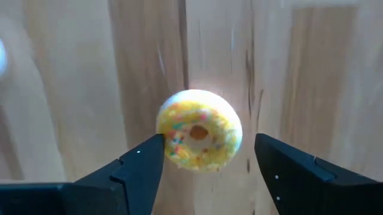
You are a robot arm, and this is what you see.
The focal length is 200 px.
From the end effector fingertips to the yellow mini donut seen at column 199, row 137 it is 0.8 centimeters.
